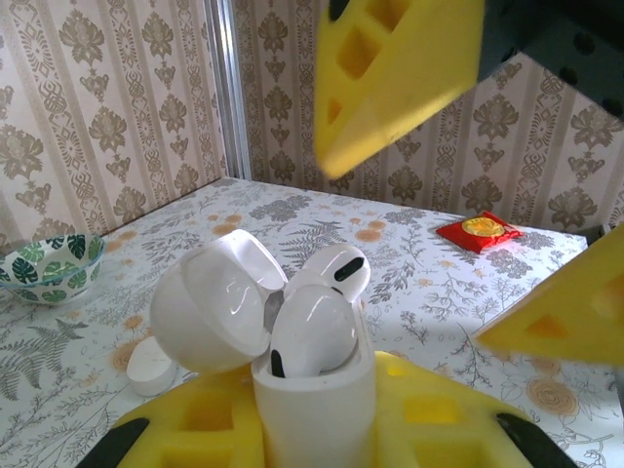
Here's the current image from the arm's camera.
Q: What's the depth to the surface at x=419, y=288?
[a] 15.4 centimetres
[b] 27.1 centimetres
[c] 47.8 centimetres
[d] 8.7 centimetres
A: c
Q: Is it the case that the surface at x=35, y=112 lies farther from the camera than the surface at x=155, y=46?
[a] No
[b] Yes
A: a
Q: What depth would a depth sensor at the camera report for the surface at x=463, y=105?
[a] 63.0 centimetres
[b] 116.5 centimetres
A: a
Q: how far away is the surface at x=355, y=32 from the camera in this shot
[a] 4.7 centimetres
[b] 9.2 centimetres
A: b
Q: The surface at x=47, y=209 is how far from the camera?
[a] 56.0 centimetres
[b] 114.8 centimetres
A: a
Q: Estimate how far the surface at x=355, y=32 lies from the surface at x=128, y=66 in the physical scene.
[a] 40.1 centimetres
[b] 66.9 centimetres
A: b
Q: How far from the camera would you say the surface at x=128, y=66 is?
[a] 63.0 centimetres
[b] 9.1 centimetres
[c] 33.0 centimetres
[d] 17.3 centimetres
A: a
